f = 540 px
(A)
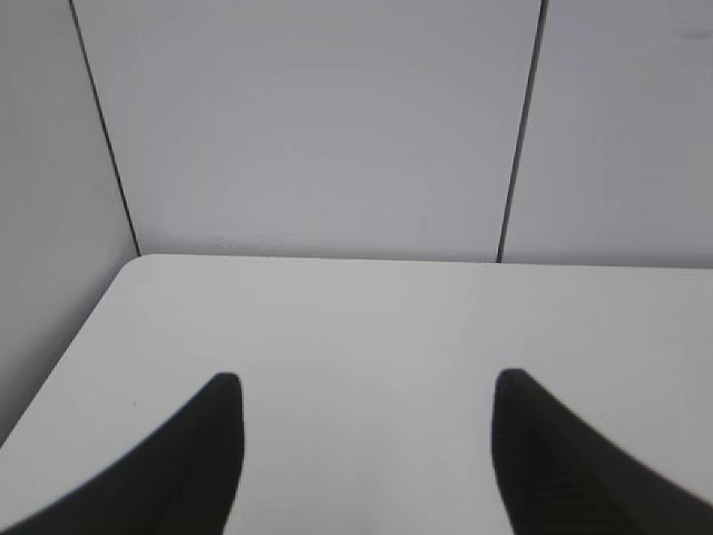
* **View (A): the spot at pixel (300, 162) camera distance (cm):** 56.0
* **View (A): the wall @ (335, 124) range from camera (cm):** 53.8
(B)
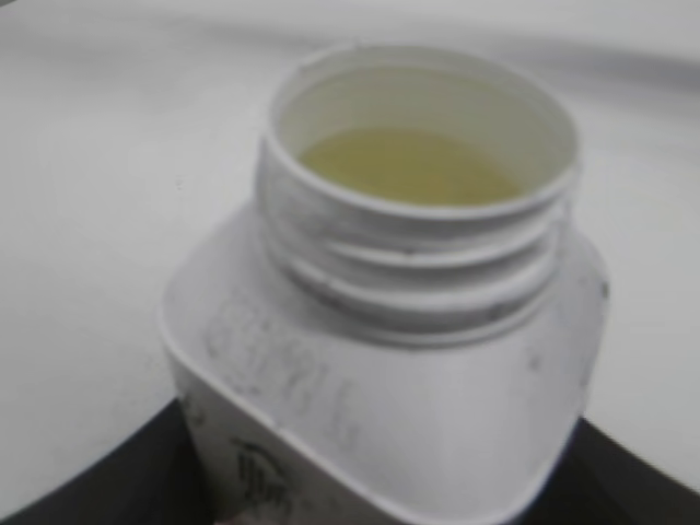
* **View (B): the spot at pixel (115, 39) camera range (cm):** 29.7
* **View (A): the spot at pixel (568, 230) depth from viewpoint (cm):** 61.6
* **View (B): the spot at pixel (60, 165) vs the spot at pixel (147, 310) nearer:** spot at pixel (147, 310)
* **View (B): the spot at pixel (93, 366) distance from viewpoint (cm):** 16.0
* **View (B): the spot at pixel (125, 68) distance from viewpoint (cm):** 27.9
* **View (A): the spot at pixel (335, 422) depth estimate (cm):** 41.3
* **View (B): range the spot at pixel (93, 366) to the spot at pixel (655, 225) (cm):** 23.9
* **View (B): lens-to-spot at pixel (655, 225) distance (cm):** 25.1
